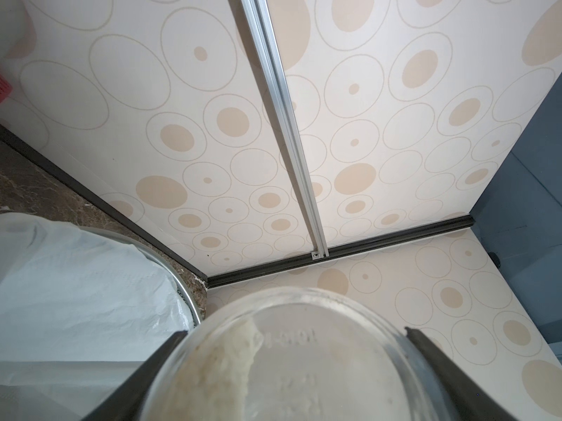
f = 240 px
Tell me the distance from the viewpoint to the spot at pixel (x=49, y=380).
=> 24.5 centimeters
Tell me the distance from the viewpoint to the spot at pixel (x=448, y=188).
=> 65.0 centimeters
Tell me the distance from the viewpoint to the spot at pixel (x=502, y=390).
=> 54.3 centimeters
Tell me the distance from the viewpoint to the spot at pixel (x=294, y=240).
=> 77.5 centimeters
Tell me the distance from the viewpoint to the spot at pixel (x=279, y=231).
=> 72.9 centimeters
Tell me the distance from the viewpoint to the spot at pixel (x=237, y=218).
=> 66.2 centimeters
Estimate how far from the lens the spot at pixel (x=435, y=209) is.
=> 72.3 centimeters
